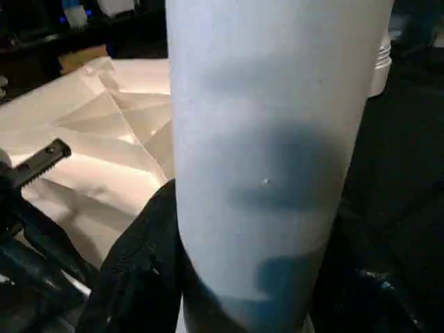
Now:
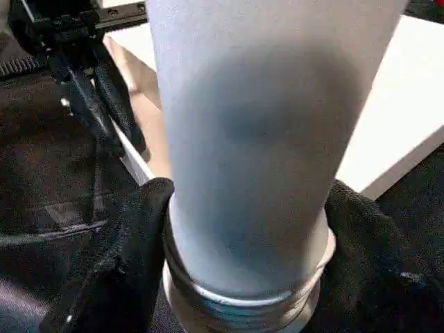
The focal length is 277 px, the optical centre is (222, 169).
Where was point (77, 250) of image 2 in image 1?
out of view
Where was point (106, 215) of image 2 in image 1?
out of view
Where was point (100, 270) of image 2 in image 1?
on the gripper
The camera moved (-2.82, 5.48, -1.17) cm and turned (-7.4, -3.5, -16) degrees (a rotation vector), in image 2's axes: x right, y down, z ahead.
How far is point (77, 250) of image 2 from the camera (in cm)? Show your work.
Same point in image 1: out of view, so can't triangulate
Depth ~ 17.7 cm
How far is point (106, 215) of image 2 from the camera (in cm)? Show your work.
Same point in image 1: out of view, so can't triangulate
Depth ~ 19.6 cm
